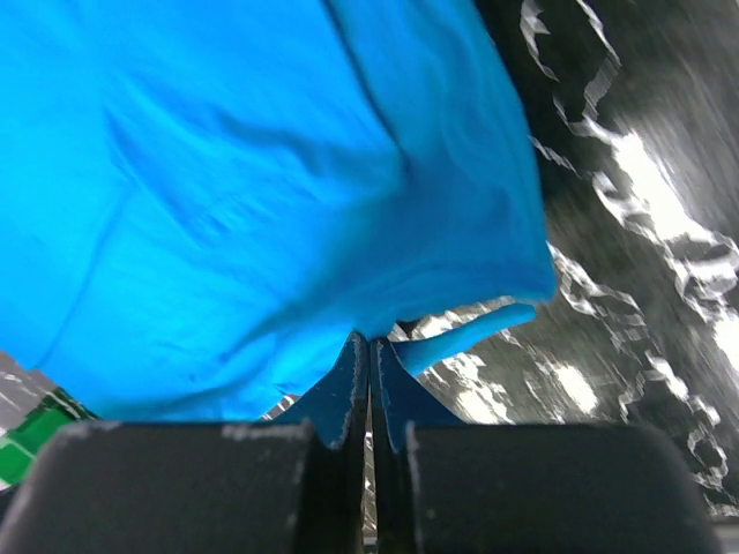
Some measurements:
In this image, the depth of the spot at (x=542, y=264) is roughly 21.8 centimetres.
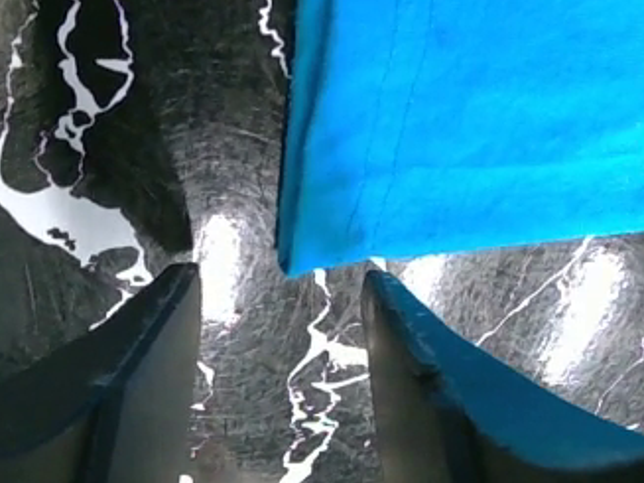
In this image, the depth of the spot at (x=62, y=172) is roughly 13.4 centimetres.
